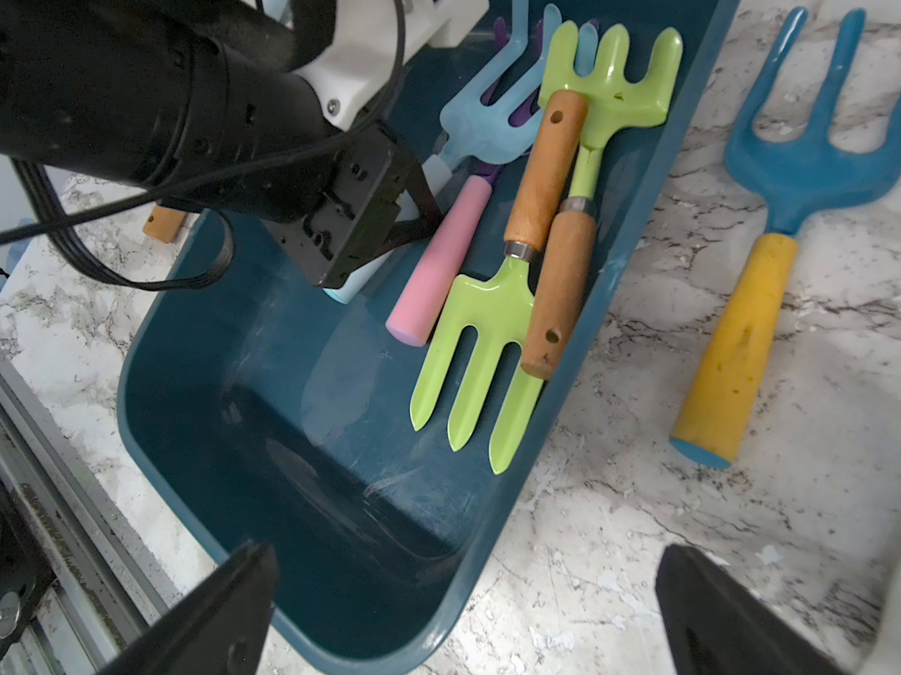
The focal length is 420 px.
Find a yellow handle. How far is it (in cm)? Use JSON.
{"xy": [716, 412], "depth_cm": 17.5}
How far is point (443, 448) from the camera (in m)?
0.24
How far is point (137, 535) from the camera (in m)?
0.32
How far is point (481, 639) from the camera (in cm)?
20.7
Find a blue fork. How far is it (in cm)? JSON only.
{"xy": [808, 175], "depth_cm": 19.7}
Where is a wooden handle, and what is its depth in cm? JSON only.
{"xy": [558, 139], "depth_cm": 21.7}
